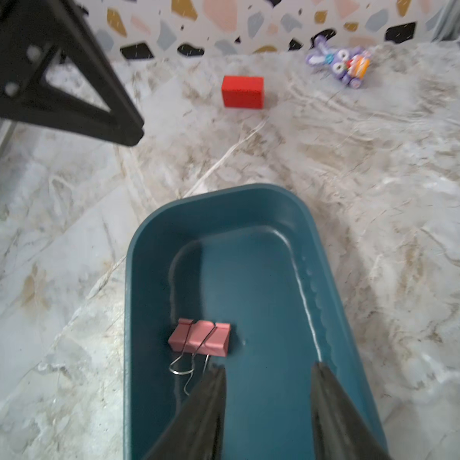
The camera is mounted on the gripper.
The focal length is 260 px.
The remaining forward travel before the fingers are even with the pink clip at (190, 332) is 11 centimeters.
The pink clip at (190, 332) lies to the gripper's left.
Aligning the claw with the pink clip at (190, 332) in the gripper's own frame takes 7 centimeters to the left and 10 centimeters down.
